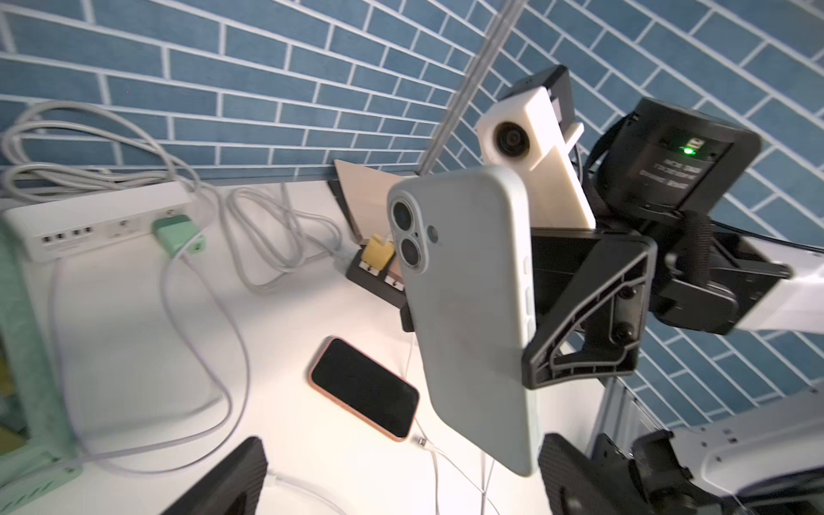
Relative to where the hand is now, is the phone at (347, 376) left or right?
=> left
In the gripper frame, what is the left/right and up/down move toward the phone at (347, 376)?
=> left by 7.3 centimeters, down by 19.5 centimeters
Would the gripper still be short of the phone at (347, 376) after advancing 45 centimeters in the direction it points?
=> nope
